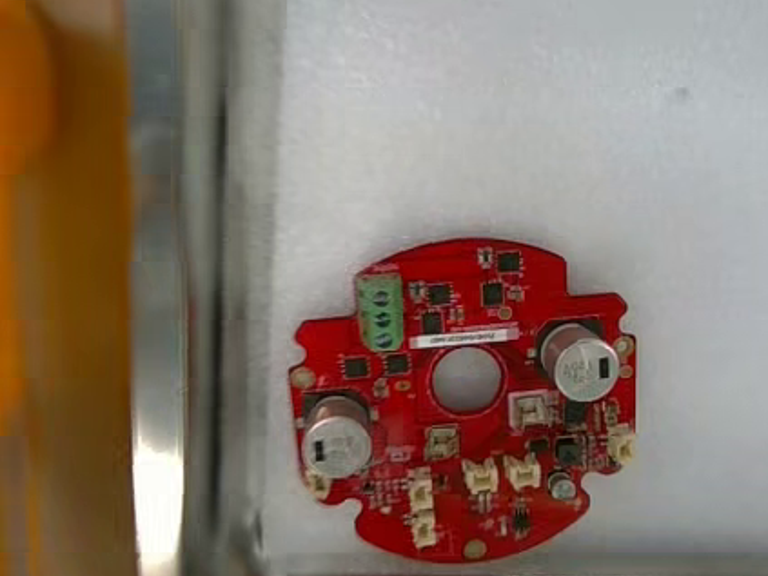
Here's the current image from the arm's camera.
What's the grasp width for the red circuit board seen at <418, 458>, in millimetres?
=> About 91 mm across.
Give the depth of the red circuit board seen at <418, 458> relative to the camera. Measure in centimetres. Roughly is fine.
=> About 19 cm.
